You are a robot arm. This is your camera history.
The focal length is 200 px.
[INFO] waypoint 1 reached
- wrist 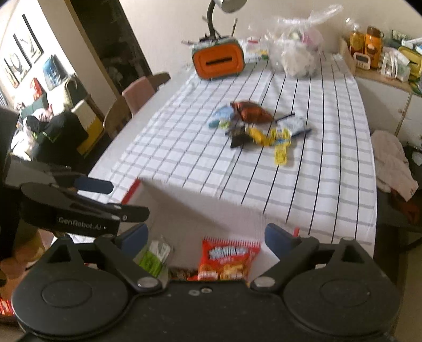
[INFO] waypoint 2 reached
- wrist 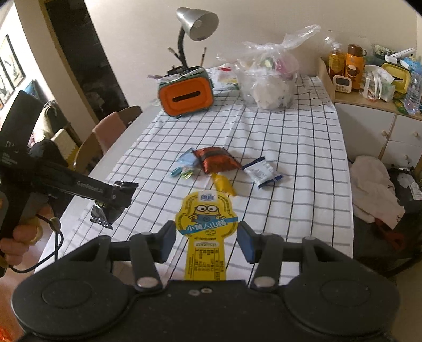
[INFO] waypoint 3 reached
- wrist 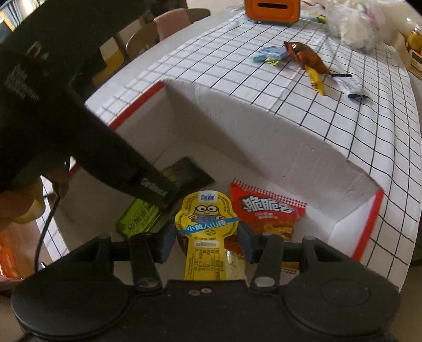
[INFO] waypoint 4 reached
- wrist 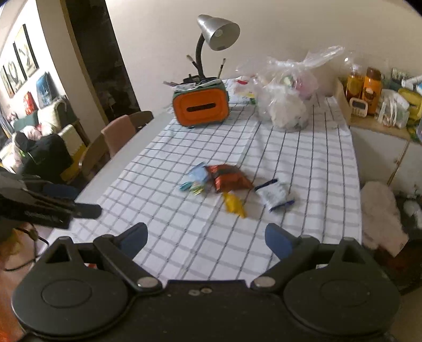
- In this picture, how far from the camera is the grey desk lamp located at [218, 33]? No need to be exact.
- approx. 58 centimetres
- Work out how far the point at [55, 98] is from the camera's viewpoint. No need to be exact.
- approx. 157 centimetres
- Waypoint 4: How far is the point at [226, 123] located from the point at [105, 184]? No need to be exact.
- approx. 47 centimetres
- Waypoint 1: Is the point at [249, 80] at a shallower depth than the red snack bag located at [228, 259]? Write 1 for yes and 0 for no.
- 0
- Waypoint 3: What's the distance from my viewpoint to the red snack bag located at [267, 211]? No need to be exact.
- approx. 20 centimetres
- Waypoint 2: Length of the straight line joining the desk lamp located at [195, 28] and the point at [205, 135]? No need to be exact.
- approx. 42 centimetres
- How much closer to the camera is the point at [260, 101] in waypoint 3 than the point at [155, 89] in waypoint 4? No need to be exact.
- 85 centimetres
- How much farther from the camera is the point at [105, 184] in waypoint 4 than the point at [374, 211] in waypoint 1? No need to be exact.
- 29 centimetres
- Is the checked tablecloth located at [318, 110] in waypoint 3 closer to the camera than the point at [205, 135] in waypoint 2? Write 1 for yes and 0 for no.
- 1
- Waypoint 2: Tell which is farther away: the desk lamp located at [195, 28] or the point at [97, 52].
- the point at [97, 52]
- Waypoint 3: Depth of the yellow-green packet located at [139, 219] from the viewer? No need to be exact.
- approx. 24 centimetres
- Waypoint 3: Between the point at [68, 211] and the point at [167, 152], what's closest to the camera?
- the point at [68, 211]
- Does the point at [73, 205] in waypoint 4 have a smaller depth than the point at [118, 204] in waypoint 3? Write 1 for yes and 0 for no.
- 1
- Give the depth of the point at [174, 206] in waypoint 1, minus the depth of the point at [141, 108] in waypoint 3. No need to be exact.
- 15 centimetres
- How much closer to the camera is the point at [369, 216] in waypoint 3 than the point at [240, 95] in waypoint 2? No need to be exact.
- 64 centimetres
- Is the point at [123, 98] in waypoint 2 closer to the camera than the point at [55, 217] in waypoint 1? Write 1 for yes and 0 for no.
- 0
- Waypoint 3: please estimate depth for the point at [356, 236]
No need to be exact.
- approx. 13 centimetres
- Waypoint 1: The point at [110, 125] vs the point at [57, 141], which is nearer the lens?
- the point at [110, 125]
